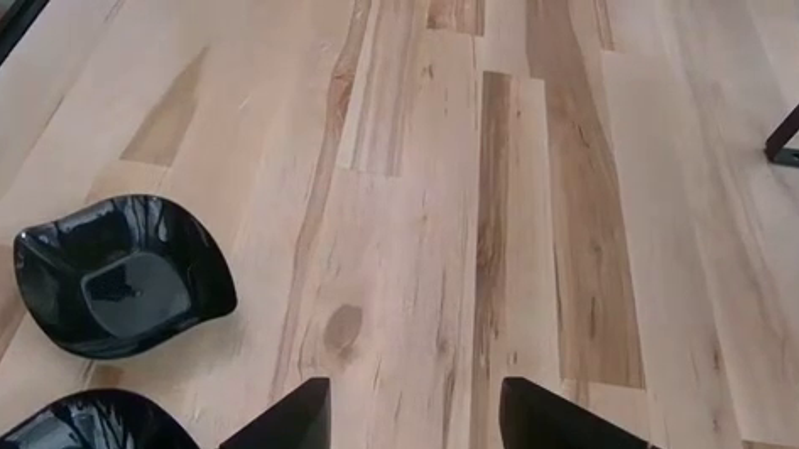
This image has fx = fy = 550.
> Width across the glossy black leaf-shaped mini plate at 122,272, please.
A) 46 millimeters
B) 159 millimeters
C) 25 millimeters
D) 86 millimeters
D) 86 millimeters
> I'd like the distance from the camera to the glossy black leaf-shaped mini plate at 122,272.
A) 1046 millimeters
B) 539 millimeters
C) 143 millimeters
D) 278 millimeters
D) 278 millimeters
